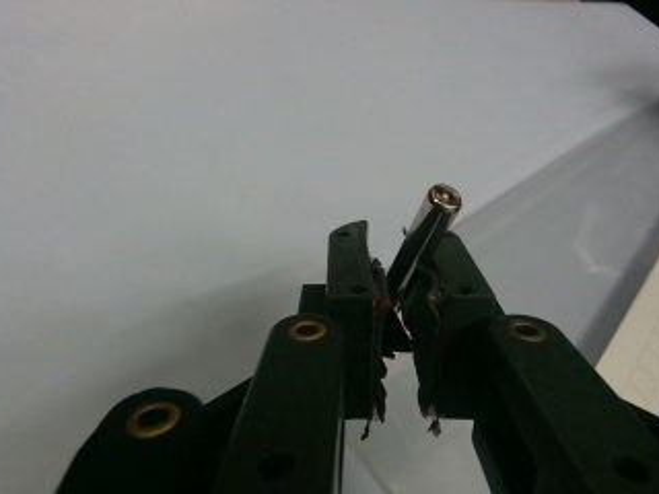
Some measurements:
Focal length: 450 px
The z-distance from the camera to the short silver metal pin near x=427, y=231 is 0.083 m.
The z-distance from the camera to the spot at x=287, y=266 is 0.152 m.
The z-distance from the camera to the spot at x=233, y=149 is 0.177 m.
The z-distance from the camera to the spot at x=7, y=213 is 0.137 m.
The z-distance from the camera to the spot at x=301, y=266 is 0.154 m.
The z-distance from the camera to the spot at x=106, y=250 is 0.139 m.
